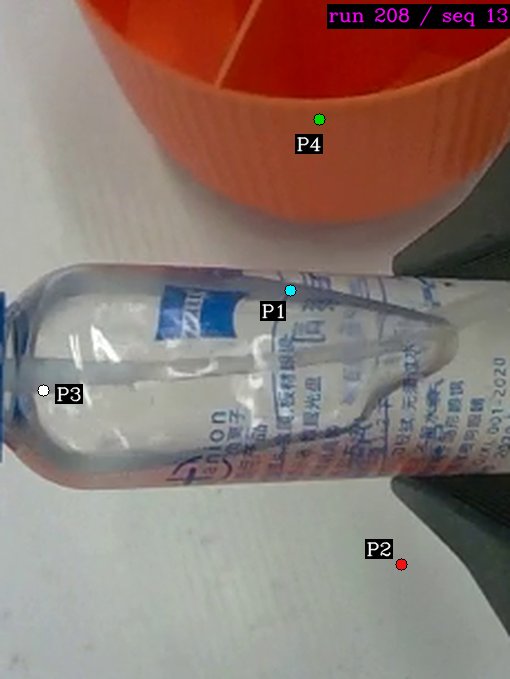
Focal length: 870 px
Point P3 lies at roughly 11.2cm from the camera.
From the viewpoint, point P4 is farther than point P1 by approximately 8.5cm.
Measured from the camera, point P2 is 27.5cm away.
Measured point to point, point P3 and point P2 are 19.1cm apart.
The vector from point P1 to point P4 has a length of 9.8cm.
